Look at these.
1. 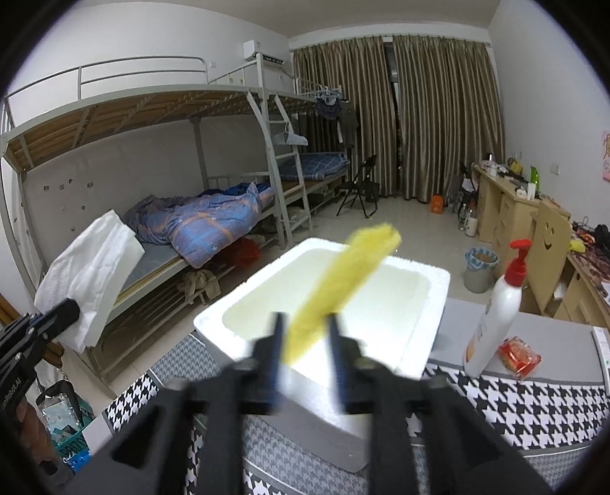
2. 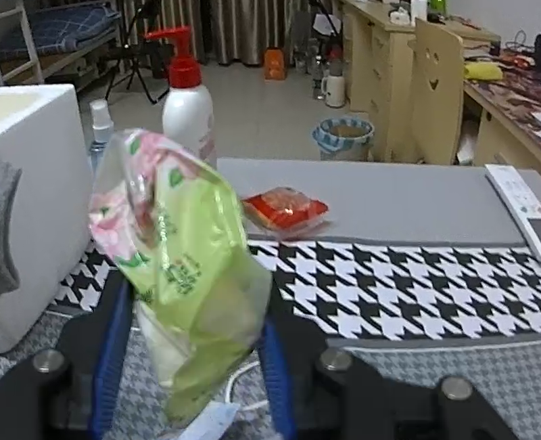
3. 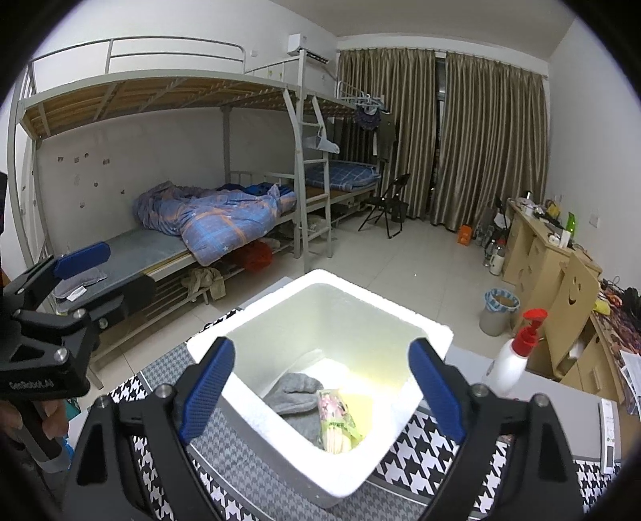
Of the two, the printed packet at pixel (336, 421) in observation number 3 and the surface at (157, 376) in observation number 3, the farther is the surface at (157, 376) in observation number 3.
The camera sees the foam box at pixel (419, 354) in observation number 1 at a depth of 13 cm.
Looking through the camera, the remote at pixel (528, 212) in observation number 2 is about 41 cm away.
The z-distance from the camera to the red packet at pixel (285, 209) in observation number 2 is 41 cm.
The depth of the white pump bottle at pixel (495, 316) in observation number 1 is 20 cm.
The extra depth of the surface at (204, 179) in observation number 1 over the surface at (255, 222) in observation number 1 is 80 cm.
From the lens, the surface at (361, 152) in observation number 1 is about 340 cm away.
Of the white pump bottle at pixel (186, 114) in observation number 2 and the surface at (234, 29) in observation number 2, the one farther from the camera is the surface at (234, 29) in observation number 2.
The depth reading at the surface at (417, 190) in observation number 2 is 49 cm.
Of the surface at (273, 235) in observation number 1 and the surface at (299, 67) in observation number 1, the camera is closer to the surface at (273, 235) in observation number 1.
